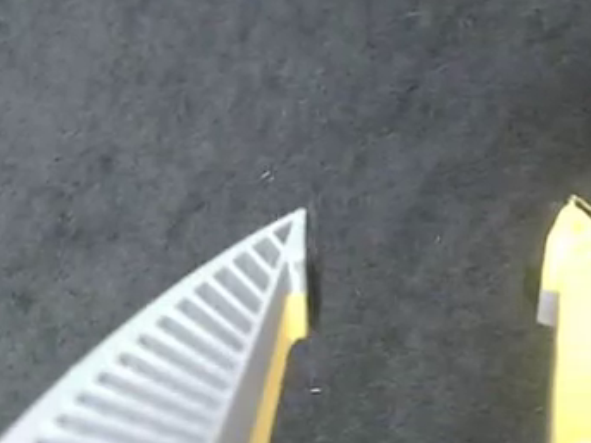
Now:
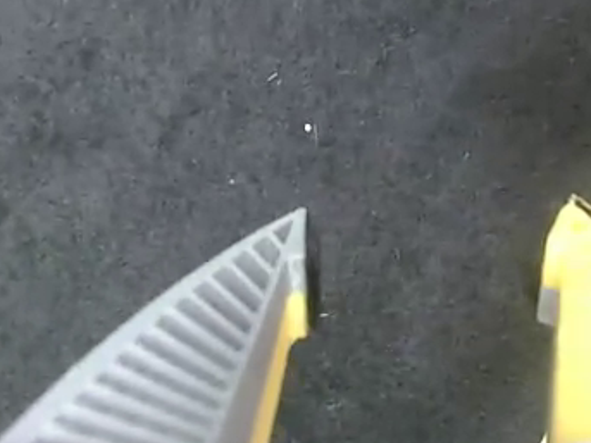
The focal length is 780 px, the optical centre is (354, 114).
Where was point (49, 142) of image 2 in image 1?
[71, 238]
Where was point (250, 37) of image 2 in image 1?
[246, 139]
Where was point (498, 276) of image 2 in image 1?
[474, 349]
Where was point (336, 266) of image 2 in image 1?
[327, 343]
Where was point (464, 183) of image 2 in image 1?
[437, 263]
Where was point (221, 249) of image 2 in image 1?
hidden
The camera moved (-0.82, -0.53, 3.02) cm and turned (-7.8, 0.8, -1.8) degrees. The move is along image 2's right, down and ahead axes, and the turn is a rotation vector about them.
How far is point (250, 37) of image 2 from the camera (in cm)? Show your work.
In image 1: (246, 139)
Lens distortion: small
Corrected for the turn = (246, 139) rotated by (7.8, -0.8, 1.8) degrees = (235, 29)
Parallax in x = 235 - 250 = -15 px
Pixels from centre = 235 - 354 = -119 px
Depth = (focal length × move right - pixels from centre × move ahead) / parallax = (780 × (-0.82) - (-119) × 3.02) / (-15) = (-639.6 - (-359.38)) / (-15) = -280.22 / (-15) = 18.7 cm
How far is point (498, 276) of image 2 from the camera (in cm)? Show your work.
In image 1: (474, 349)
Lens distortion: small
Corrected for the turn = (474, 349) rotated by (7.8, -0.8, 1.8) degrees = (454, 240)
Parallax in x = 454 - 498 = -44 px
Pixels from centre = 454 - 354 = 100 px
Depth = (focal length × move right - pixels from centre × move ahead) / parallax = (780 × (-0.82) - 100 × 3.02) / (-44) = (-639.6 - 302) / (-44) = -941.6 / (-44) = 21.4 cm
